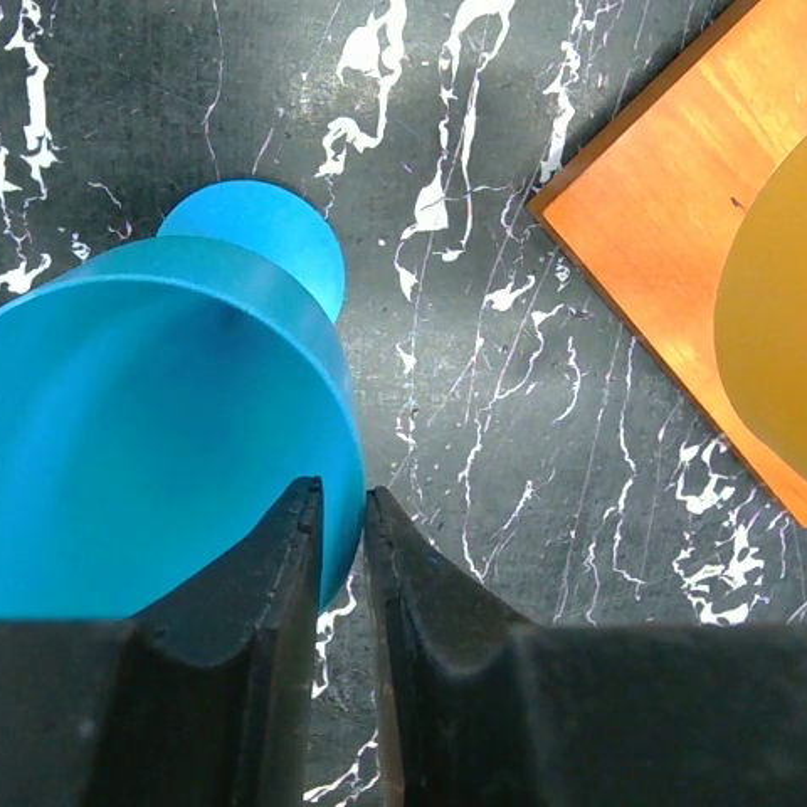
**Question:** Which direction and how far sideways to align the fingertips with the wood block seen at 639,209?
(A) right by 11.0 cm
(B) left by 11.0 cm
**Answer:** A

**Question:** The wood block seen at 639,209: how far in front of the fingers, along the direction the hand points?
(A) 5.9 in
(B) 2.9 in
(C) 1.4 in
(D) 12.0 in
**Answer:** A

